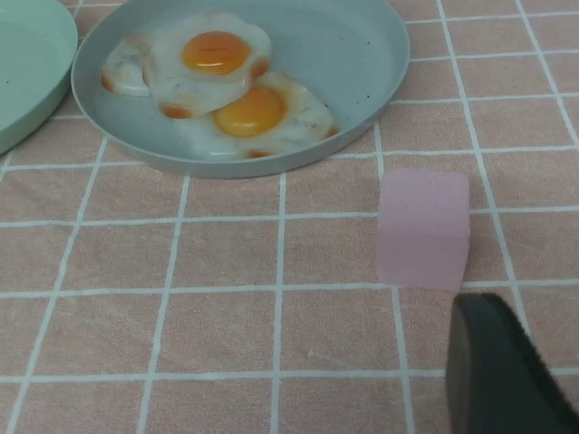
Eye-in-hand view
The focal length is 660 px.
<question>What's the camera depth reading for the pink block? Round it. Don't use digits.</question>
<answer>Twenty-seven centimetres.</answer>
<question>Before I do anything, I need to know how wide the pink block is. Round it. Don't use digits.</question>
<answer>Three centimetres.</answer>
